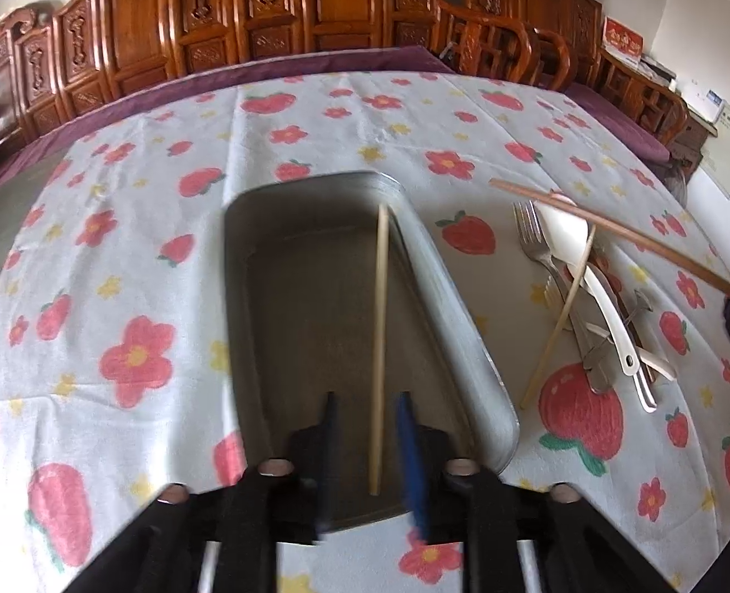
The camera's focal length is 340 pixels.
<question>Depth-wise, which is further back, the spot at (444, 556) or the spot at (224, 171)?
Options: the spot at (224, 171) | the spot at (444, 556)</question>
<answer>the spot at (224, 171)</answer>
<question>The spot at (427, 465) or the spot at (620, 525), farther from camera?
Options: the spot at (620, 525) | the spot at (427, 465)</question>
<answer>the spot at (620, 525)</answer>
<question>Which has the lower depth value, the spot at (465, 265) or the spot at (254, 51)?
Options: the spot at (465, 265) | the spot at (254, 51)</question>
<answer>the spot at (465, 265)</answer>
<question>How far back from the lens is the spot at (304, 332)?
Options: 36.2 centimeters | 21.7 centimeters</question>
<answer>21.7 centimeters</answer>
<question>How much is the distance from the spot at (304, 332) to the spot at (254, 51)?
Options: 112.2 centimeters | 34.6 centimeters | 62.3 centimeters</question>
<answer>112.2 centimeters</answer>
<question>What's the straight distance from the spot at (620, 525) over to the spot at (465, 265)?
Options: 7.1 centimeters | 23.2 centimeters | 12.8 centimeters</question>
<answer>23.2 centimeters</answer>
